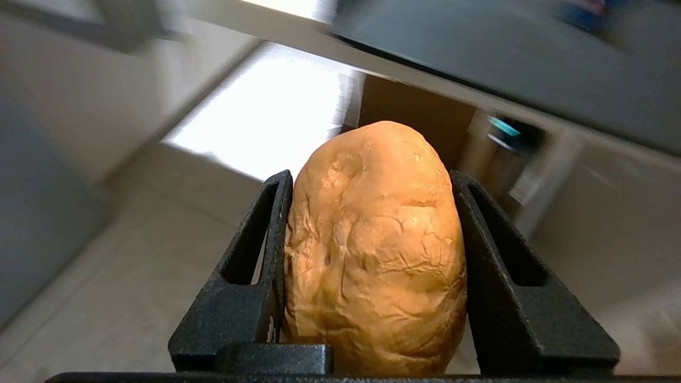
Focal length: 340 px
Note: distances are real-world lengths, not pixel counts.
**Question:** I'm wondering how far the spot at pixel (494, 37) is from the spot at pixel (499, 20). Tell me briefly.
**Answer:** Somewhere around 4.0 centimeters.

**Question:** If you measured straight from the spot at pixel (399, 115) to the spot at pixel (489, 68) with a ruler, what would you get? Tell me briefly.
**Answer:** Straight line: 82.6 centimeters.

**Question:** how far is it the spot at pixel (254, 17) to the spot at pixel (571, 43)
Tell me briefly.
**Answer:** It comes to 34.7 centimeters.

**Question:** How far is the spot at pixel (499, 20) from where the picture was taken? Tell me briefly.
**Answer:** About 38.5 centimeters.

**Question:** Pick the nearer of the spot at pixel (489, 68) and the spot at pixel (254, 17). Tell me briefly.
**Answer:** Pretty sure it's the spot at pixel (489, 68).

